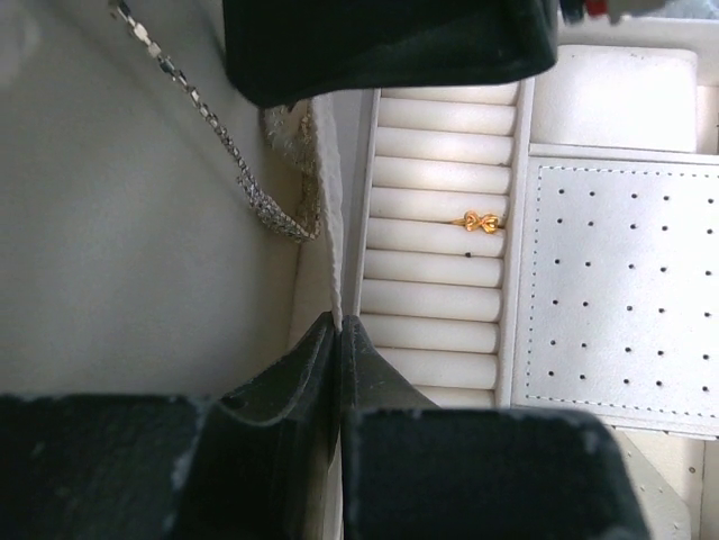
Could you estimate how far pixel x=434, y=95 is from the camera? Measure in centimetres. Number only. 25.3
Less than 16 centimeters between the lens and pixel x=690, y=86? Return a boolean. False
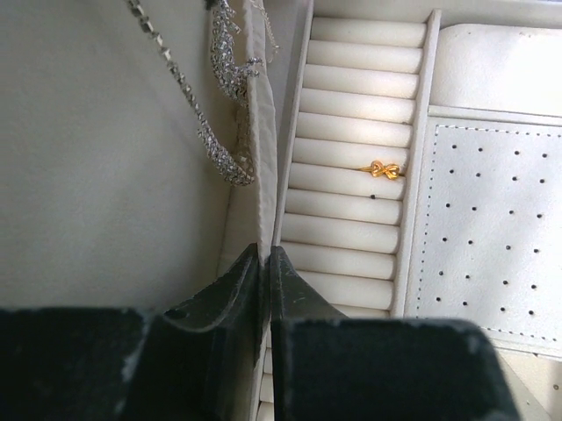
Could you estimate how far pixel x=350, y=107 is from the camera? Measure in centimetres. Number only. 17.5
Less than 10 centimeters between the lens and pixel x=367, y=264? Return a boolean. False
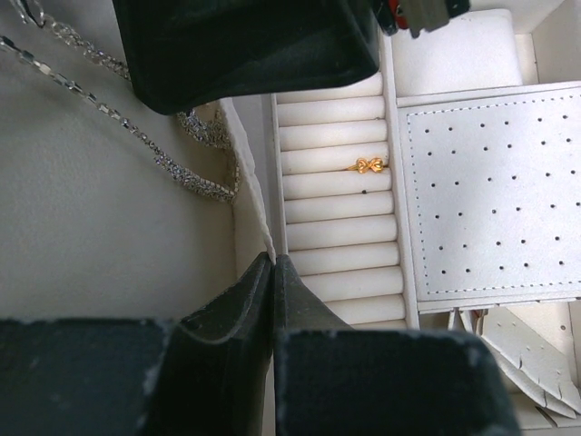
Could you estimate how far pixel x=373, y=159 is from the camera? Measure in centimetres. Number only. 18.6
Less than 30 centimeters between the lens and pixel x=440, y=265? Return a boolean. True
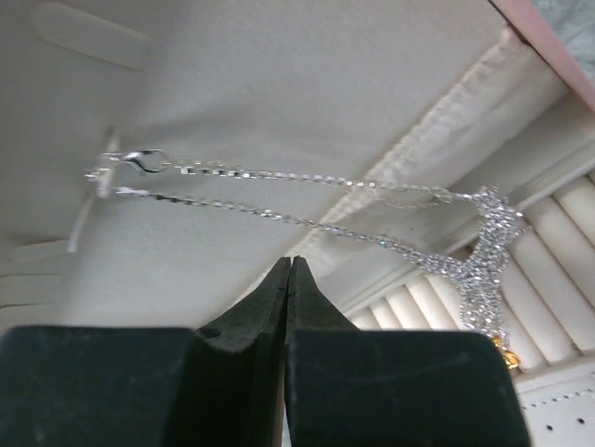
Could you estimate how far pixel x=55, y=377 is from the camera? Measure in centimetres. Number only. 3.1
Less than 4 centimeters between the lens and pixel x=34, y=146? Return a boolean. False
